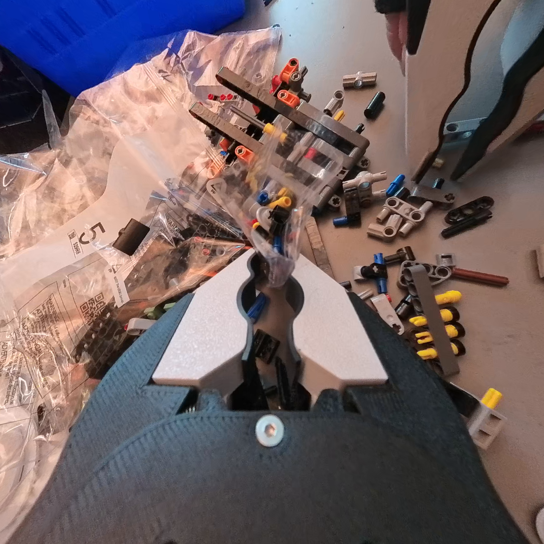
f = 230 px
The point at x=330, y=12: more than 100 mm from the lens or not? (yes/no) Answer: yes
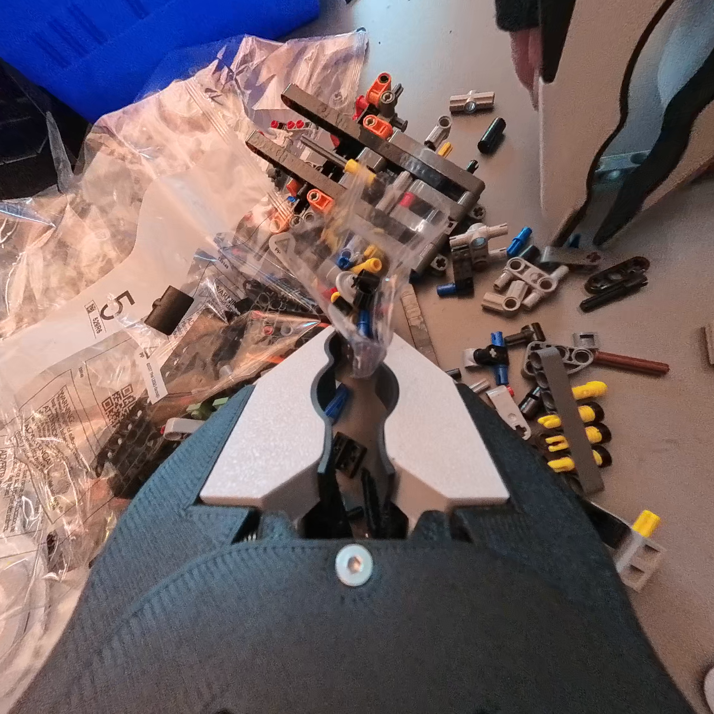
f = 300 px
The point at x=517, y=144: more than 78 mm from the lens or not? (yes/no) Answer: yes
